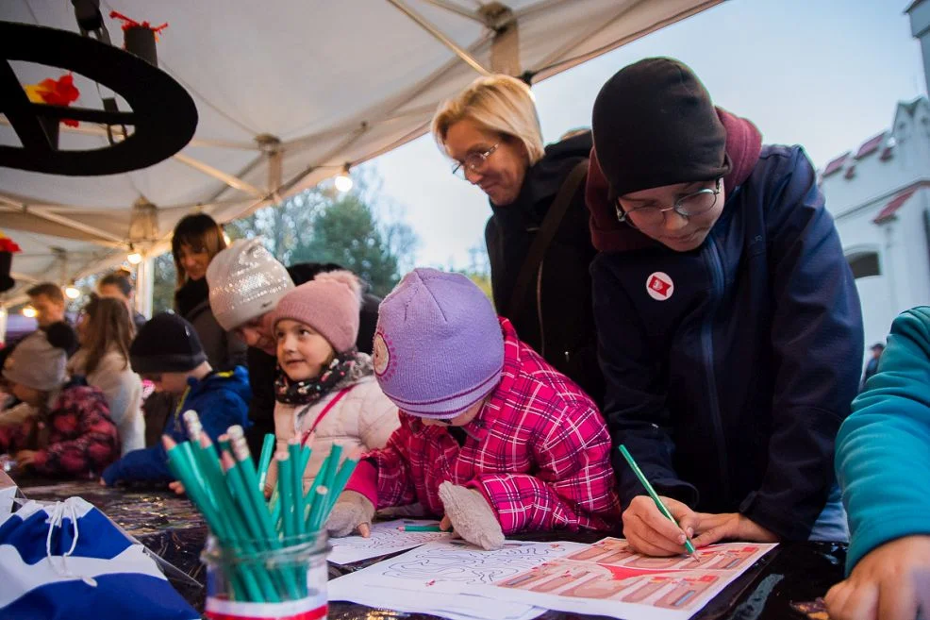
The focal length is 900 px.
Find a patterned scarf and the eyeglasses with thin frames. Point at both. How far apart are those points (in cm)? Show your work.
Patterned scarf: at (325, 379), depth ≈ 167.9 cm
Eyeglasses with thin frames: at (678, 207), depth ≈ 111.5 cm
Offset across the image ≈ 58.2 cm
Depth offset = 167.9 - 111.5 = 56.4 cm
Total distance = √(offset across the image² + depth offset²) = √(58.2² + 56.4²) = 81.0 cm
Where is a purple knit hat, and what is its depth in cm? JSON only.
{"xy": [438, 344], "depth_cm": 118.3}
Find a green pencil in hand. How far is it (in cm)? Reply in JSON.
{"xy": [655, 495], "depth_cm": 104.4}
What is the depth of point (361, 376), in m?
1.709
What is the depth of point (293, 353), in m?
1.679
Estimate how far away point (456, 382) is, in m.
1.187
